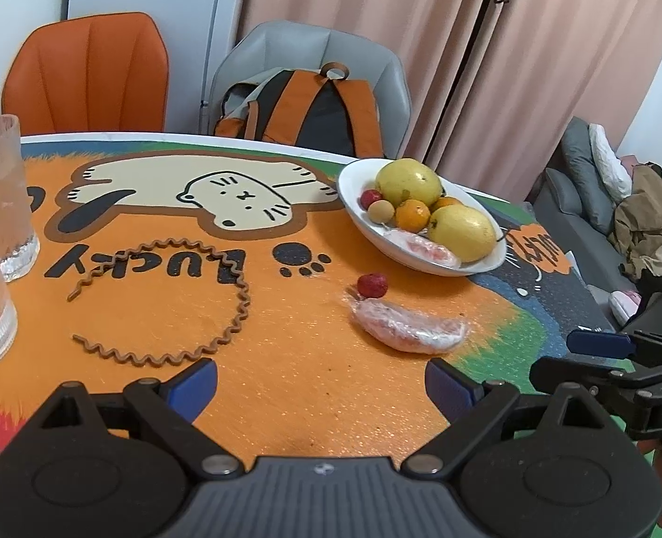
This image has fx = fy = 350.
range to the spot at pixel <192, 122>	96 cm.
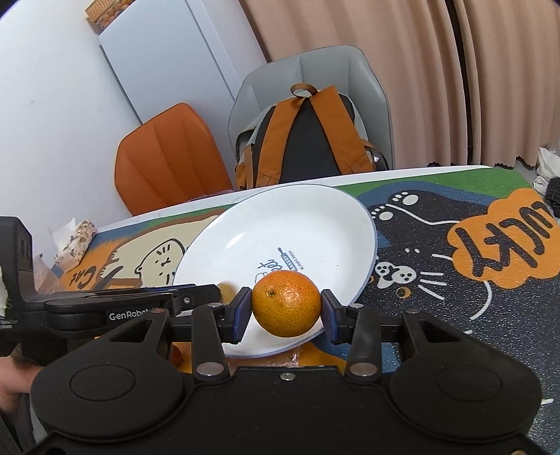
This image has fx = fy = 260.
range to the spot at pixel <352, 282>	20 cm.
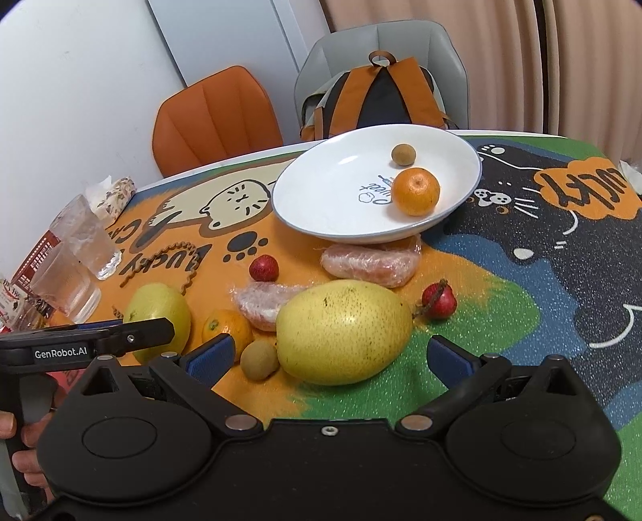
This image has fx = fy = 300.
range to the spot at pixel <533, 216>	23 cm.
